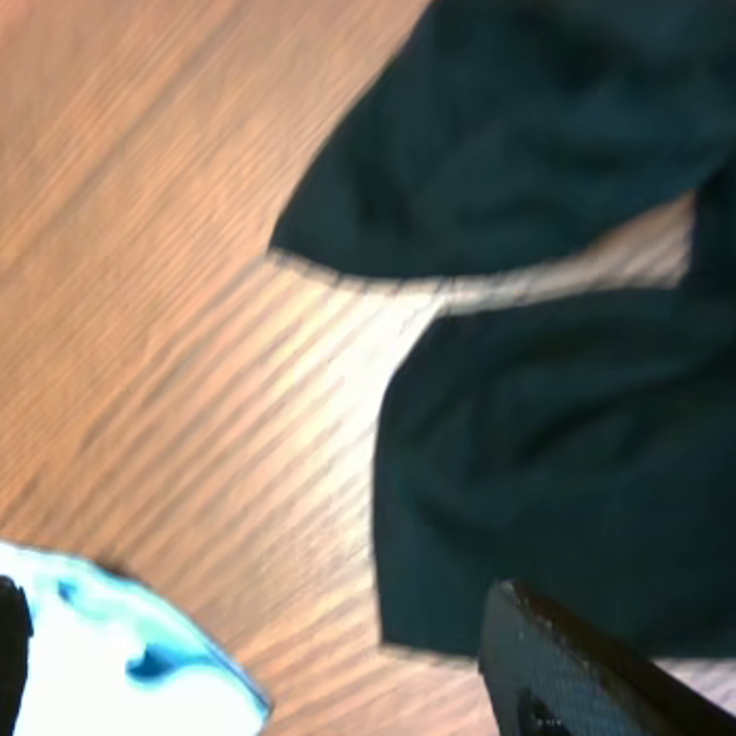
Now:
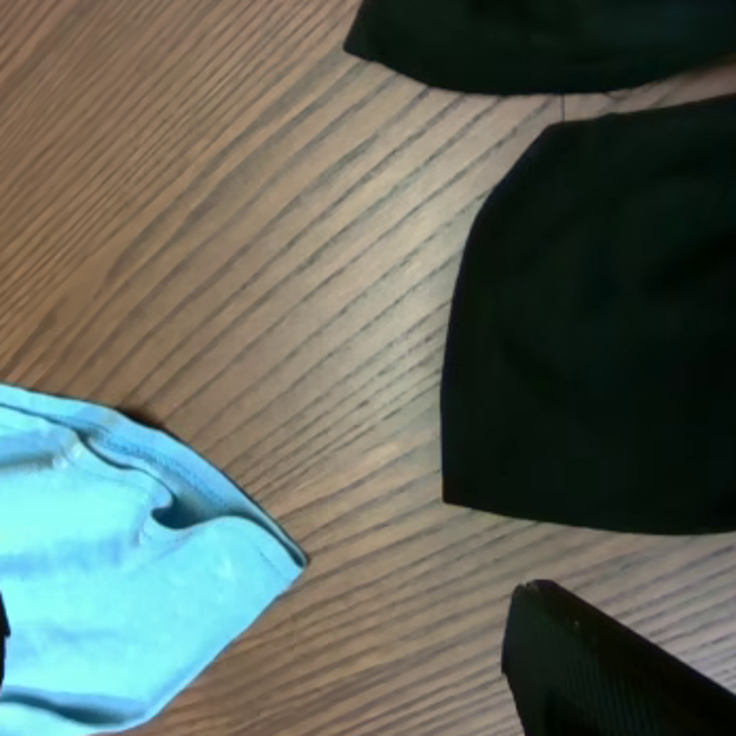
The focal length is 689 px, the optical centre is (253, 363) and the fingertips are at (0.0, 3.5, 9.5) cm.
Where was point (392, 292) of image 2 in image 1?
[323, 455]
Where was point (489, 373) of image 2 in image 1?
[406, 527]
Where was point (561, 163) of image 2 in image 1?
[446, 347]
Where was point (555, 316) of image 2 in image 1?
[452, 478]
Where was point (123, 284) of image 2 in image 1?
[95, 449]
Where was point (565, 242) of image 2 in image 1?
[453, 416]
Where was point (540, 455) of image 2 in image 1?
[460, 598]
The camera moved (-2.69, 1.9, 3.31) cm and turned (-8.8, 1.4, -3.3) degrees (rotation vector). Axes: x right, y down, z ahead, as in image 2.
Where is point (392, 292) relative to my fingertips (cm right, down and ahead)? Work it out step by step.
In image 1: (323, 455)
Lens distortion: small
Corrected for the turn = (323, 455) rotated by (8.8, -1.4, 3.3) degrees = (303, 352)
Parallax in x = 303 - 392 = -89 px
Pixels from centre = 303 - 253 = 50 px
Depth = (focal length * move right - pixels from centre * move ahead) / parallax = (689 * (-2.69) - 50 * 3.31) / (-89) = (-1853.41 - 165.5) / (-89) = -2018.91 / (-89) = 22.7 cm
Right of the camera = (x - centre x) * depth / focal length = (392 - 253) * 22.7 / 689 = 4.6 cm
Down from the camera = (y - centre y) * depth / focal length = (292 - 363) * 22.7 / 689 = -2.3 cm
From the fingertips = (right, down, depth) - fingertips = (4.6, -2.3, 22.7) - (0.0, 3.5, 9.5) = (4.6, -5.8, 13.2) cm
Between the fingers? no
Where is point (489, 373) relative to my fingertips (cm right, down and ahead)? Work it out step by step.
In image 1: (406, 527)
Lens distortion: small
Corrected for the turn = (406, 527) rotated by (8.8, -1.4, 3.3) degrees = (378, 426)
Parallax in x = 378 - 489 = -111 px
Pixels from centre = 378 - 253 = 125 px
Depth = (focal length * move right - pixels from centre * move ahead) / parallax = (689 * (-2.69) - 125 * 3.31) / (-111) = (-1853.41 - 413.75) / (-111) = -2267.16 / (-111) = 20.4 cm
Right of the camera = (x - centre x) * depth / focal length = (489 - 253) * 20.4 / 689 = 7.0 cm
Down from the camera = (y - centre y) * depth / focal length = (373 - 363) * 20.4 / 689 = 0.3 cm
From the fingertips = (right, down, depth) - fingertips = (7.0, 0.3, 20.4) - (0.0, 3.5, 9.5) = (7.0, -3.2, 10.9) cm
Between the fingers? no
